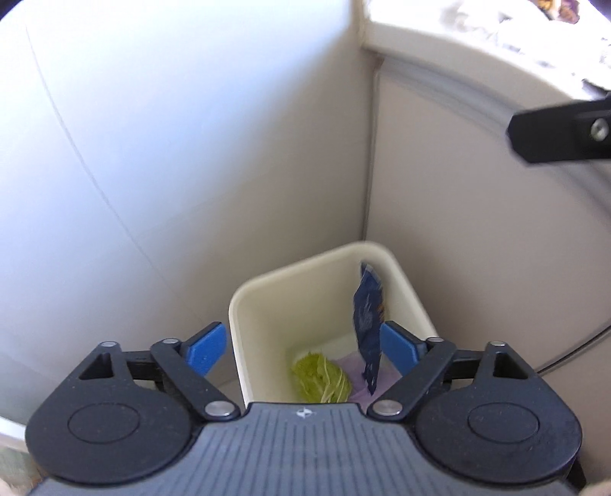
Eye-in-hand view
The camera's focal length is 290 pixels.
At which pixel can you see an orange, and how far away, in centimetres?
I can't tell, because I don't see any orange.
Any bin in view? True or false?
true
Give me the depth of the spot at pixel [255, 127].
Depth: 26.5 centimetres.
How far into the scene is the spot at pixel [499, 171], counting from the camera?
Approximately 21.1 centimetres.
